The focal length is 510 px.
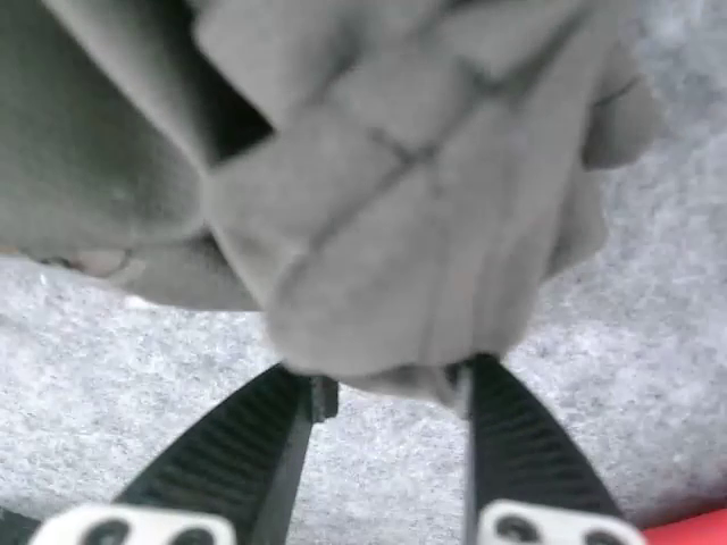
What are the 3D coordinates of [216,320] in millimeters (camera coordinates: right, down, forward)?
(-44, 13, 143)

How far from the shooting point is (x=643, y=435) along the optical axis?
0.15 metres

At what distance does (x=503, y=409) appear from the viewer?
103mm

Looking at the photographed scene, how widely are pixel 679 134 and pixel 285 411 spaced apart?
9.4cm

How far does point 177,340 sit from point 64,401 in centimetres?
5.8

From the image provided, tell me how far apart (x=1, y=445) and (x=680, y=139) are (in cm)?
24.1

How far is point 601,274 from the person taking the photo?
0.12m

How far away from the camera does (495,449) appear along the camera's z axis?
0.302ft

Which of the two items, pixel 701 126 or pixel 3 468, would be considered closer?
pixel 701 126

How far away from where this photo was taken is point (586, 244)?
0.365 ft

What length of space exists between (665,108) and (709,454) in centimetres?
11.6

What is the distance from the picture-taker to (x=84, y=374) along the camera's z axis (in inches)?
6.42

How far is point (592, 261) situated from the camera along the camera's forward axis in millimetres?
119

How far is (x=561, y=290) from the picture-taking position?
4.92 inches

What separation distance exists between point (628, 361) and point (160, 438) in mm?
154

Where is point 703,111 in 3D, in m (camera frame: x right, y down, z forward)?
(0.062, -0.030, 0.097)

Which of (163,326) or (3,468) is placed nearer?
(163,326)

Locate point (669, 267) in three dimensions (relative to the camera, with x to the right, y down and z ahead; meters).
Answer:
(0.068, -0.001, 0.118)

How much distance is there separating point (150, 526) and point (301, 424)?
1.62 inches

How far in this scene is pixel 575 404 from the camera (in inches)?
5.88

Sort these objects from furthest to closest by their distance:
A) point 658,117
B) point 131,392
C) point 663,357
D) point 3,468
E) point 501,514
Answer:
point 3,468, point 131,392, point 663,357, point 658,117, point 501,514

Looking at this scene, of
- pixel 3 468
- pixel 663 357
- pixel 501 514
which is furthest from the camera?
pixel 3 468

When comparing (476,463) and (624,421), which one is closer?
(476,463)
